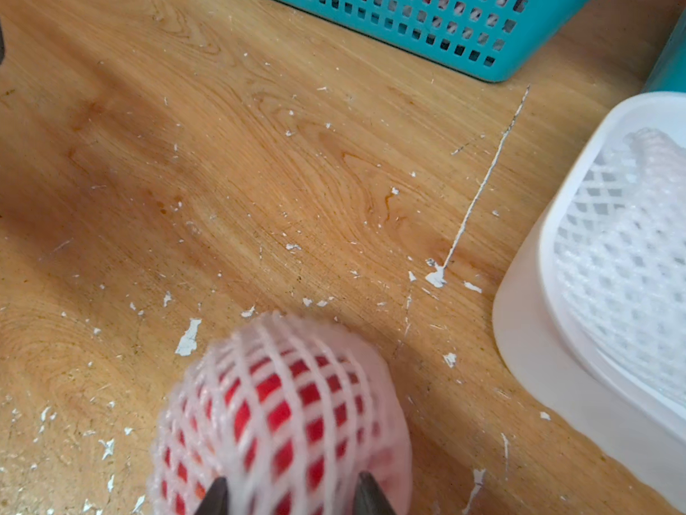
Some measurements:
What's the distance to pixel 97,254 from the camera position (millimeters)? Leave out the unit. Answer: 198
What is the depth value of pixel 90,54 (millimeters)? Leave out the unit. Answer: 264
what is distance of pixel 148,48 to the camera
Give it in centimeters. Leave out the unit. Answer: 27.5
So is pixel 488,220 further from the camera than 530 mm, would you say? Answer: no
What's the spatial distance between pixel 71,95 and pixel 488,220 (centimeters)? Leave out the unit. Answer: 28.9
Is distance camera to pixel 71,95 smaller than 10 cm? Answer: no
